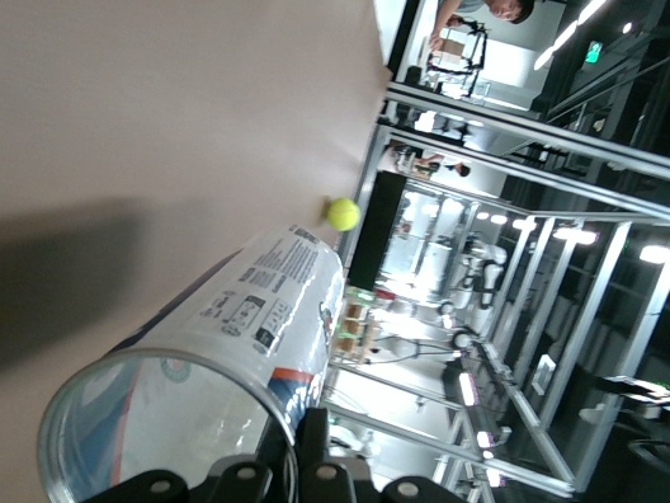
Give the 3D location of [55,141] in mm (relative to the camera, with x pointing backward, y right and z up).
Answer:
(-212, -121, 47)

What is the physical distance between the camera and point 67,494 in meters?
0.144

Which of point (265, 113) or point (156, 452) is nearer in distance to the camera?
point (156, 452)

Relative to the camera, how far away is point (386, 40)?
112.0cm

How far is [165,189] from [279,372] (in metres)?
0.212

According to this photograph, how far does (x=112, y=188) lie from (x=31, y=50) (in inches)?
3.45

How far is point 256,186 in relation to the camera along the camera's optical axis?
51.1 cm

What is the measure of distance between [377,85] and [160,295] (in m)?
0.963

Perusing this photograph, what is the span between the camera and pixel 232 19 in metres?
0.342

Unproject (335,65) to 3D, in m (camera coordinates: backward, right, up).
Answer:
(-0.694, 0.001, 0.259)

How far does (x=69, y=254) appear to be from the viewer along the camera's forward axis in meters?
0.243

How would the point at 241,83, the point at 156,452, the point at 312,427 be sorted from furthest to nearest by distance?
1. the point at 241,83
2. the point at 156,452
3. the point at 312,427

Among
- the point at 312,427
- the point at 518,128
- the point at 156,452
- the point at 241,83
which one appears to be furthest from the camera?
the point at 518,128

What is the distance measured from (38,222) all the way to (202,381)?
101 mm

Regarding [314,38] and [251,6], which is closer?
[251,6]

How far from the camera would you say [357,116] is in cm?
103.3

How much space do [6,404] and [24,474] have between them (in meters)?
0.058

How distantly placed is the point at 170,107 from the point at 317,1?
0.296m

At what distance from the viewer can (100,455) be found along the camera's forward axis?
6.29 inches

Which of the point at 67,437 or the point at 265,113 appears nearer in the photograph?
the point at 67,437

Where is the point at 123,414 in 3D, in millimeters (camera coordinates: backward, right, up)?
(-173, -76, -59)

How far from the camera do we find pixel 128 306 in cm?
32.0

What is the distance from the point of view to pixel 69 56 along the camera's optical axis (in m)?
0.205
